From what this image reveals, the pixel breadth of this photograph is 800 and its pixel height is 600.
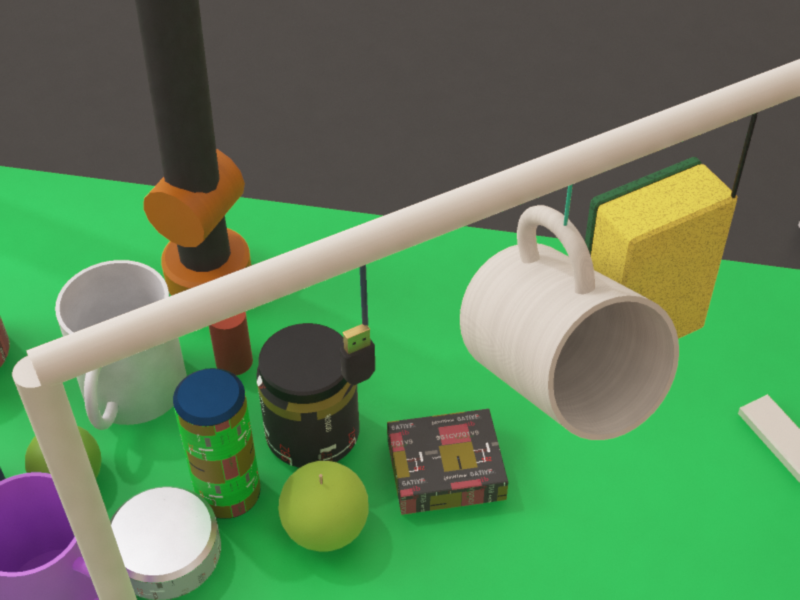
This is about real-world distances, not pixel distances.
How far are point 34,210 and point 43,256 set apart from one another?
67 mm

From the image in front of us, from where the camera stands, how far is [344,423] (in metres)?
0.987

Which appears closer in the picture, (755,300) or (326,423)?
(326,423)

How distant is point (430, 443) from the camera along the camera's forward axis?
3.282ft

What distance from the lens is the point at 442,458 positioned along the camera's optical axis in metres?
0.990

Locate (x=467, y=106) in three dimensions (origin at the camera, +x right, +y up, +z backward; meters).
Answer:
(0.150, 0.430, -2.735)

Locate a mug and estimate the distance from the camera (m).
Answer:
(132, 377), 1.005 m

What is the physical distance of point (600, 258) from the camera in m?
0.672

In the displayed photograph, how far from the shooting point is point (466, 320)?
0.667m

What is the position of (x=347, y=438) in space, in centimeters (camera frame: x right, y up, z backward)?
(-4.3, -11.3, -100.5)

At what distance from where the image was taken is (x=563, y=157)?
1.842ft

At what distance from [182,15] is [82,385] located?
1.064ft

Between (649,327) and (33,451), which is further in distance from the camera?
(33,451)

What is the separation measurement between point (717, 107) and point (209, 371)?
0.464m

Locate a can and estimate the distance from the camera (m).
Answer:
(167, 541), 0.933 m

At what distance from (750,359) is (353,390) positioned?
1.205ft

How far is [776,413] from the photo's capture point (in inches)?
40.84

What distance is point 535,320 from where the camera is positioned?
2.002 feet
